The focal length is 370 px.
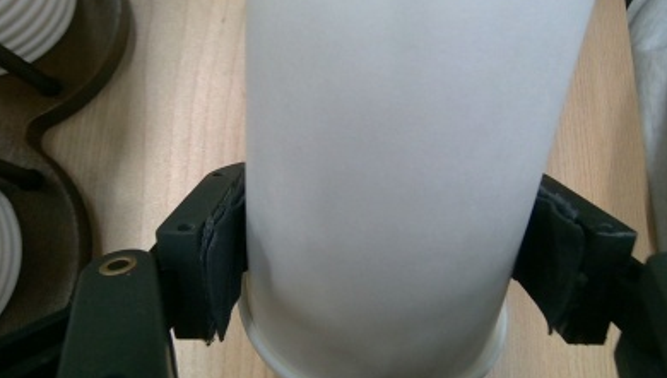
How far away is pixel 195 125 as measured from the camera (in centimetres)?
16.3

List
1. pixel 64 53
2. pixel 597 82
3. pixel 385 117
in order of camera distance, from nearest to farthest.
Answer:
pixel 385 117 < pixel 64 53 < pixel 597 82

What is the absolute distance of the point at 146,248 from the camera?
0.495 feet

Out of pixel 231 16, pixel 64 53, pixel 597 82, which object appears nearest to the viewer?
pixel 64 53

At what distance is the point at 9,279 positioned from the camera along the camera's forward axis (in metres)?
0.129

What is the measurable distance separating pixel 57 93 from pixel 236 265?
12.1cm

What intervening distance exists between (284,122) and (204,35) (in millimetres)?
135

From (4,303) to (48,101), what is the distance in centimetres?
7.6

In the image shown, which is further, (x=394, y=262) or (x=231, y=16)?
(x=231, y=16)

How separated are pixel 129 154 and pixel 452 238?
0.473 ft

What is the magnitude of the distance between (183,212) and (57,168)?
0.356 ft

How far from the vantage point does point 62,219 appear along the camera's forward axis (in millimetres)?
139

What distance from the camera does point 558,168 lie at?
0.608 feet

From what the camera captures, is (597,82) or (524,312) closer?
(524,312)

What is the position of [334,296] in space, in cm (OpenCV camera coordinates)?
(0.0, 2.0, 7.0)

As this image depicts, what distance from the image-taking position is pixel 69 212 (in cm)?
14.0

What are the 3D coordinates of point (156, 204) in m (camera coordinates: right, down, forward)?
(-0.074, 0.006, 0.155)

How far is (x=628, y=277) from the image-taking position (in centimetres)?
6.3

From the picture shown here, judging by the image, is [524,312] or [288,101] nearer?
[288,101]

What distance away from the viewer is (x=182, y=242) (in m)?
0.066

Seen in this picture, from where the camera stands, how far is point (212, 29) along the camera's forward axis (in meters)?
0.172

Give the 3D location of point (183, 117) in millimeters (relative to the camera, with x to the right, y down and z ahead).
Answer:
(-66, -32, 163)

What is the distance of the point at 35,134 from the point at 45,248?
0.048 meters
